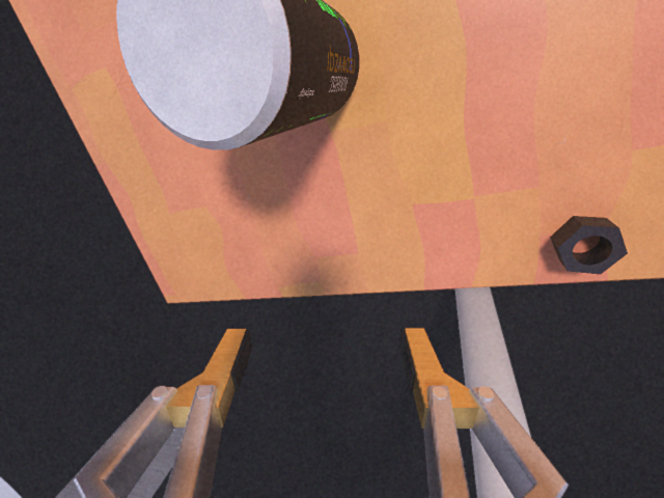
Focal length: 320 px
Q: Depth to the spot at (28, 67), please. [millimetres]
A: Approximately 1045 mm.
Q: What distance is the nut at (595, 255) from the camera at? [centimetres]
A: It's 20.9 cm away.
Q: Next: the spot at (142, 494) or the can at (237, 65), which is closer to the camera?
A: I'd say the can at (237, 65).
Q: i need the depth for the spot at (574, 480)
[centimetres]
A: Its depth is about 121.1 cm.
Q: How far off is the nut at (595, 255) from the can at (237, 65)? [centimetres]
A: My estimate is 23.5 cm.
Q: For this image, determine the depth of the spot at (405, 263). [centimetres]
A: It's roughly 25.7 cm from the lens.
